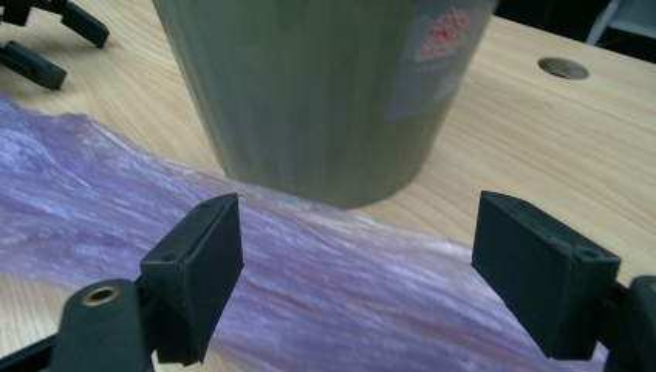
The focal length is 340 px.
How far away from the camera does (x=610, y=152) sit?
0.257 metres

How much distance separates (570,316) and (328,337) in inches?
4.41

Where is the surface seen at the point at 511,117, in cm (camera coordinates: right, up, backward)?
(15.7, 5.9, -28.6)

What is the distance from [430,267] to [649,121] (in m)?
0.262

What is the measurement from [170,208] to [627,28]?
1997 mm

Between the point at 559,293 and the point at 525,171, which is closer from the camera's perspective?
the point at 559,293

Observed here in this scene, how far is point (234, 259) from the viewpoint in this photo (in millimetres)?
91

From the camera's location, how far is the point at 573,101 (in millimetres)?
307

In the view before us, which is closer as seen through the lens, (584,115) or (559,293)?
(559,293)

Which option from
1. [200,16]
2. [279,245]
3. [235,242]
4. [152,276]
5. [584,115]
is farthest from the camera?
[584,115]

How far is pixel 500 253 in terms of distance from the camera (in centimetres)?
8.7

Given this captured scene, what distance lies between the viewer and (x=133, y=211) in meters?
0.204

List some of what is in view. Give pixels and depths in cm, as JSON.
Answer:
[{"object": "bin", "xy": [325, 86], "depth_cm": 14.3}, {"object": "purple bag", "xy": [325, 272], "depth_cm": 18.0}]

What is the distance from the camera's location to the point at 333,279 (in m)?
0.177

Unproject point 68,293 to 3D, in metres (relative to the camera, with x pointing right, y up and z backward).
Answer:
(-0.130, -0.054, -0.167)

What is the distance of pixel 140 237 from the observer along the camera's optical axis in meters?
0.191

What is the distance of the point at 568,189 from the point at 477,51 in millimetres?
209

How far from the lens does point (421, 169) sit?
9.36 inches
